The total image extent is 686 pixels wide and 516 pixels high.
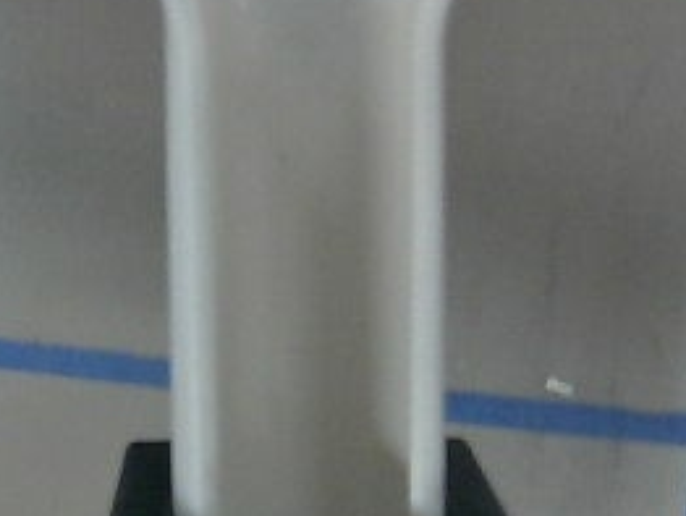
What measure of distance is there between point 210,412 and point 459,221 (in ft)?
0.81

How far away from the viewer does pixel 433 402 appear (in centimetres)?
14.0

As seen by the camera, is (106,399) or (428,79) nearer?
(428,79)

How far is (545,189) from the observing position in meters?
0.38

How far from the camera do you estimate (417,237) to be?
140mm

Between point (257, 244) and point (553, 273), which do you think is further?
point (553, 273)

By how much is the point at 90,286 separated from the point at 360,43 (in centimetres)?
25.7

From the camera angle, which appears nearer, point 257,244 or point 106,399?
point 257,244

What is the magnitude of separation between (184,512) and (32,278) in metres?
0.26

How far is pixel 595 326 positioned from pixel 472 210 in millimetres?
51

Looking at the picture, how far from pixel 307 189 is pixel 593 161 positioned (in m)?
0.25

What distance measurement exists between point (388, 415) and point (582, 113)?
0.25 meters

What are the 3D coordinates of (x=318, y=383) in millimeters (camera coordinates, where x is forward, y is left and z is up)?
(143, 3, -15)

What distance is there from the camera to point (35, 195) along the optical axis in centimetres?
38.4

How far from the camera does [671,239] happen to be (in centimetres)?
37.8

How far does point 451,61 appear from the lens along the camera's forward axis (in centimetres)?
37.9

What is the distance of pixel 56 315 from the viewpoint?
1.259 feet

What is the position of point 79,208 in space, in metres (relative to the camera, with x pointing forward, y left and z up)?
(0.383, 0.085, 0.016)

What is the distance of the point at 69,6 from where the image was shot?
38.3 cm

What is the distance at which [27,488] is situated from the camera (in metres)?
0.38

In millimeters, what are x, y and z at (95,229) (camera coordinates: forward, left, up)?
(383, 79, 9)
